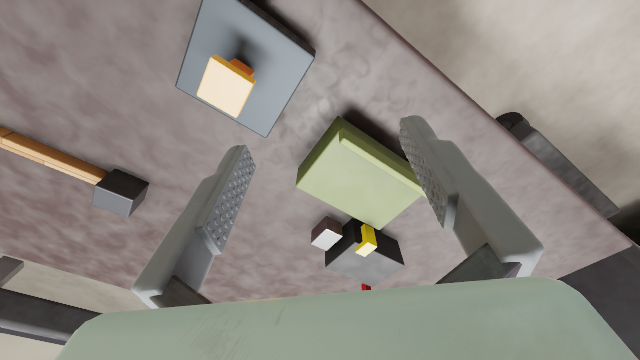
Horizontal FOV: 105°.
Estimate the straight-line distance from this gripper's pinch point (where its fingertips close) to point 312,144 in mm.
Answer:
280

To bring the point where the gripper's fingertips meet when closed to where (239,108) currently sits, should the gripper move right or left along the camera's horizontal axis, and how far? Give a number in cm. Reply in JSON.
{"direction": "left", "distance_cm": 8.6}

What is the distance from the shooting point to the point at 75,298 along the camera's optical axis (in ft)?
8.295

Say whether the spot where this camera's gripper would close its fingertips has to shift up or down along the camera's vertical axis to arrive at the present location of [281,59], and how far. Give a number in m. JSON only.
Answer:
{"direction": "up", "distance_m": 0.123}

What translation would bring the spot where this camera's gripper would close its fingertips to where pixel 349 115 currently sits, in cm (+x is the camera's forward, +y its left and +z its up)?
(24.5, -4.4, 7.9)

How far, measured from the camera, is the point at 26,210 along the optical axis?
512mm

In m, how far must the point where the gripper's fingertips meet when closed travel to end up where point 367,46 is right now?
0.251

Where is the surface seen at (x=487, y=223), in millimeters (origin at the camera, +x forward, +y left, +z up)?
(64, -43, -11)

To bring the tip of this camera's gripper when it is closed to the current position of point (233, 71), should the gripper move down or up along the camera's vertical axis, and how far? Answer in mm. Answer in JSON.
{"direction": "up", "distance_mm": 85}

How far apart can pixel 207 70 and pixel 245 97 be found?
0.041 metres

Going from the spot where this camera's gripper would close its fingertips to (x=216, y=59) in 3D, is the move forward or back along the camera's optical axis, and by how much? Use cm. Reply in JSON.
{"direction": "forward", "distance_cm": 9.9}

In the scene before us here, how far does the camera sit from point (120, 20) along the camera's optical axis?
1.015 feet

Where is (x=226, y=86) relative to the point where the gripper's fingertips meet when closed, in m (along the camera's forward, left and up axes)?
(0.112, 0.094, 0.073)

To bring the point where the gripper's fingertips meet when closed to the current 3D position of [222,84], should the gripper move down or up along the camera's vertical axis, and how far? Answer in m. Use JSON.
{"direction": "up", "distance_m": 0.075}

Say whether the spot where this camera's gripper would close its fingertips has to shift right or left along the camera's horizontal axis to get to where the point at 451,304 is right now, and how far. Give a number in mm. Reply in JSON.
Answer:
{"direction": "right", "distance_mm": 18}

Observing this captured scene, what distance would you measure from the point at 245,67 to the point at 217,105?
0.062 meters

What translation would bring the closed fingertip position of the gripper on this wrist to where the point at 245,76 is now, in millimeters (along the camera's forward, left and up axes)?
(111, 75, 83)

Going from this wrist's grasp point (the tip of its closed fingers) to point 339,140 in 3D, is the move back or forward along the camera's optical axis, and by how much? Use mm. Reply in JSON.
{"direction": "forward", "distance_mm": 181}

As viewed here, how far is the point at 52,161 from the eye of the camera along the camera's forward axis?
0.409 m

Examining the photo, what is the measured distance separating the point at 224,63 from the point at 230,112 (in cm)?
4.7
